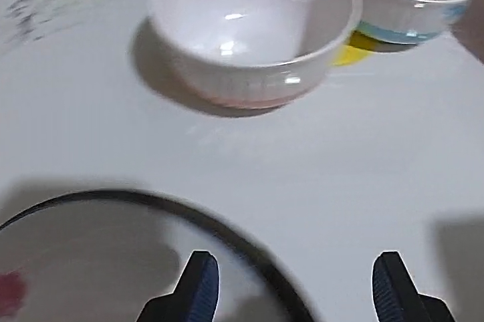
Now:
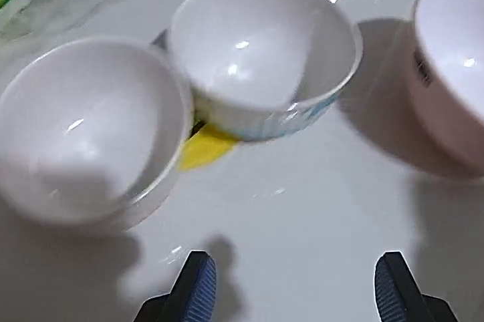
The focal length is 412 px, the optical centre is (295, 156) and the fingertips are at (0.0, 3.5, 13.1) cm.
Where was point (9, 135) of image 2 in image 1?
[172, 7]
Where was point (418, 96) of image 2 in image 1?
out of view
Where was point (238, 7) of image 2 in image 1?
out of view
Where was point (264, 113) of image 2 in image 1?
[415, 6]
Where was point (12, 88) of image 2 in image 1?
out of view
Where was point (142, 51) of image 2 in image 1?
out of view
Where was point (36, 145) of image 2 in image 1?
[198, 21]
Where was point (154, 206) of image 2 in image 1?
[311, 84]
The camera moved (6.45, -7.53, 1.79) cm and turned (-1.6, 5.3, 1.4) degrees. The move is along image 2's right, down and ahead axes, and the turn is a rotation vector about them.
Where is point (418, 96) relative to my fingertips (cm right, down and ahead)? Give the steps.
Same point in image 1: out of view, so can't triangulate
Depth by eye ≈ 24.1 cm
Right of the camera ≈ 7.4 cm
Down from the camera ≈ -3.7 cm
Offset = (right, down, depth) − fingertips = (7.4, -3.7, 24.1) − (0.0, 3.5, 13.1) = (7.4, -7.2, 11.0) cm
If I closed now, would that point be between the fingertips? no
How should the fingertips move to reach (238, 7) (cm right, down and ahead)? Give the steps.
Same point in image 1: out of view, so can't triangulate
Depth by eye ≈ 26.7 cm
Right of the camera ≈ -3.9 cm
Down from the camera ≈ -10.2 cm
Offset = (right, down, depth) − fingertips = (-3.9, -10.2, 26.7) − (0.0, 3.5, 13.1) = (-3.9, -13.7, 13.6) cm
If I closed now, would that point be between the fingertips? no
